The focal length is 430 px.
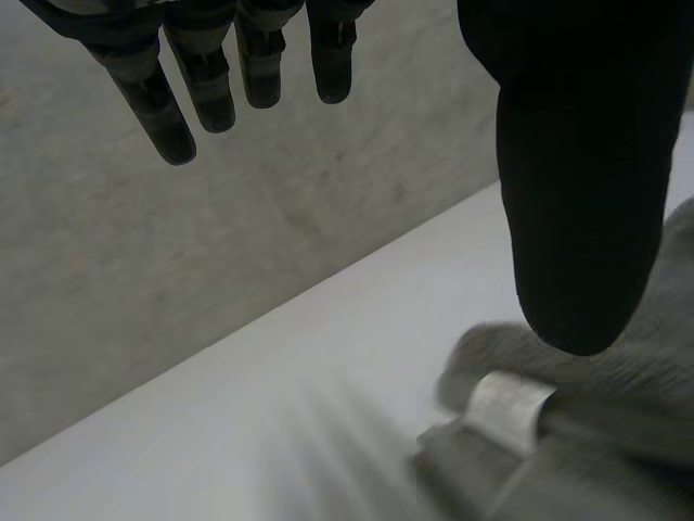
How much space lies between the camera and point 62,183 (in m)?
0.539

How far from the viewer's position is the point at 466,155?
29.80 inches

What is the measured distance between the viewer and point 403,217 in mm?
734

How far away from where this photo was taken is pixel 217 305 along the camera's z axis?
64.6 centimetres

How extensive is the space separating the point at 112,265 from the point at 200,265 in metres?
0.115

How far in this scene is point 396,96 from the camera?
0.687m

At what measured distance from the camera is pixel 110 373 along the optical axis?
1.996ft

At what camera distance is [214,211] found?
0.617 metres

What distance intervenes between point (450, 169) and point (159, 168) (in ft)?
1.546

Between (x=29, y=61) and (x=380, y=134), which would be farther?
(x=380, y=134)

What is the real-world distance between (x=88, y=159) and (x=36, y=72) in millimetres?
108

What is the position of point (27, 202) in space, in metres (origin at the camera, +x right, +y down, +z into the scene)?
(-0.403, -0.078, 0.530)

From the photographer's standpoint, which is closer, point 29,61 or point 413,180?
point 29,61

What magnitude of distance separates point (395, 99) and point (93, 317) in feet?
1.830

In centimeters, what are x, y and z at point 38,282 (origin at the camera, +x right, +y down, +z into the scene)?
(-40.8, 2.5, 55.6)

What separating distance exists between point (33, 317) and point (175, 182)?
25.8 centimetres

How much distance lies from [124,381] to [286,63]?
20.41 inches

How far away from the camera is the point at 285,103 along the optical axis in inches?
24.59

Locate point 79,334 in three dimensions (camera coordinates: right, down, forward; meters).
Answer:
(-0.372, 0.098, 0.586)

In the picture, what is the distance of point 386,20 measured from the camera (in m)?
0.655
